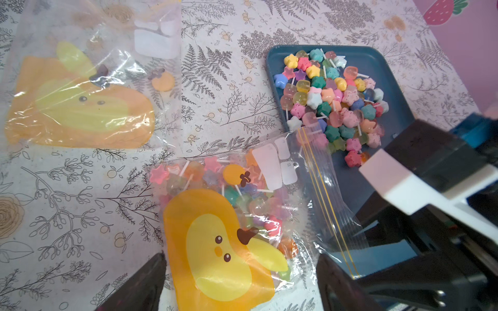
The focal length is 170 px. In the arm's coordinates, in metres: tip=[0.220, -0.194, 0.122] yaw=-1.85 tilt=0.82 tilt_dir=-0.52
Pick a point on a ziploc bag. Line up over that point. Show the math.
Ziploc bag: at (232, 200)
Spot straight below the gripper: (222, 243)
Gap right in the image ≈ 0.010 m
Gap up in the image ≈ 0.039 m
Image right, in the arm's axes = (cos(yaw), sin(yaw)) = (cos(-1.85), sin(-1.85)) = (-0.276, -0.961)
Image up, in the arm's axes = (-sin(yaw), cos(yaw)) = (0.961, -0.276)
Move = gap right * image right + gap up * image up = 0.010 * (-0.276, -0.961) + 0.039 * (0.961, -0.276) = (0.035, -0.020) m
Target = tip + move = (0.220, -0.194) + (0.035, -0.020) = (0.255, -0.214) m
Length of the move = sqrt(0.035^2 + (-0.020)^2) = 0.040 m
Already lined up (within 0.02 m)? 0.040 >= 0.02, so no
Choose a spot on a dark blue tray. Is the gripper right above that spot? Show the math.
Dark blue tray: at (364, 57)
Spot straight below the gripper: (222, 243)
Gap right in the image ≈ 0.277 m
Gap up in the image ≈ 0.308 m
Image right, in the arm's axes = (cos(yaw), sin(yaw)) = (cos(-1.85), sin(-1.85)) = (-0.276, -0.961)
Image up, in the arm's axes = (-sin(yaw), cos(yaw)) = (0.961, -0.276)
Move = gap right * image right + gap up * image up = 0.277 * (-0.276, -0.961) + 0.308 * (0.961, -0.276) = (0.220, -0.351) m
Target = tip + move = (0.220, -0.194) + (0.220, -0.351) = (0.440, -0.545) m
Length of the move = sqrt(0.220^2 + (-0.351)^2) = 0.414 m
Lined up (within 0.02 m)? 0.414 >= 0.02, so no
